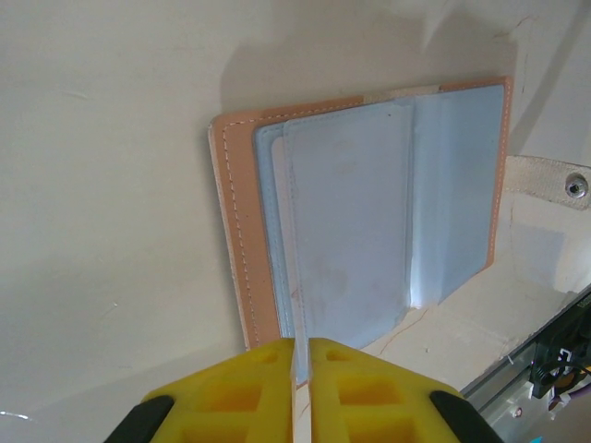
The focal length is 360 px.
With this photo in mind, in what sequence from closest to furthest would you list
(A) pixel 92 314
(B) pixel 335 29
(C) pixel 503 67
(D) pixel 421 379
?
(D) pixel 421 379, (A) pixel 92 314, (B) pixel 335 29, (C) pixel 503 67

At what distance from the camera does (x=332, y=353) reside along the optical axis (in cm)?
8.1

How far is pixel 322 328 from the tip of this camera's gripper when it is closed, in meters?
0.04

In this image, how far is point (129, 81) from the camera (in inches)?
3.40

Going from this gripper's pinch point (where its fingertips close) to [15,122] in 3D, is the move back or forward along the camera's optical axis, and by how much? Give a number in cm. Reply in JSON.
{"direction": "back", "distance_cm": 1.8}

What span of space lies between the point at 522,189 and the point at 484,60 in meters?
0.07

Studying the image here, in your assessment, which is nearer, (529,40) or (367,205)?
(367,205)

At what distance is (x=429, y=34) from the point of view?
143 millimetres

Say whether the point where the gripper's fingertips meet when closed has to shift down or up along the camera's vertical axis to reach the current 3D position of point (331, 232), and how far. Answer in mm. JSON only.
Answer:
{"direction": "up", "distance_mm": 31}

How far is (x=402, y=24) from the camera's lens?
0.13 meters

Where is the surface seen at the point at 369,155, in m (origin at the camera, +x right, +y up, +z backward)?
(0.026, 0.023, -0.127)

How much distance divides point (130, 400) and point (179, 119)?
83 millimetres

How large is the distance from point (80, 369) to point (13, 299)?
26 millimetres

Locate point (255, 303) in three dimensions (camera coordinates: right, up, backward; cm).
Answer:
(-1.3, -2.6, -11.7)

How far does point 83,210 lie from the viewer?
8.7 cm

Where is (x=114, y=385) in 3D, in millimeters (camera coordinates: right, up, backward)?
(-52, -47, -103)

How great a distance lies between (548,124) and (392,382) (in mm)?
228

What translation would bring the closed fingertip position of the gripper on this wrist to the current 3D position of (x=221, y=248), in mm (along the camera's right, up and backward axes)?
(-25, 26, -18)

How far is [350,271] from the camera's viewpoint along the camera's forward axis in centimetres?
13.4

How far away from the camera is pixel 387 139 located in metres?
0.13

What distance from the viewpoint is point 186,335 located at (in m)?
0.11

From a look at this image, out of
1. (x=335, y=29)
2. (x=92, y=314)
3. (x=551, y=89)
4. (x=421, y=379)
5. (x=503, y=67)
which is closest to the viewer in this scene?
(x=421, y=379)

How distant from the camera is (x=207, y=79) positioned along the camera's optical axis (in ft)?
0.32

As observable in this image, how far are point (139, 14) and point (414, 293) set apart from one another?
0.14 metres

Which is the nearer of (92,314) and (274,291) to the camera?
(92,314)

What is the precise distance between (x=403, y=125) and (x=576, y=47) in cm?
17.2

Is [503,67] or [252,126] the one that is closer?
[252,126]
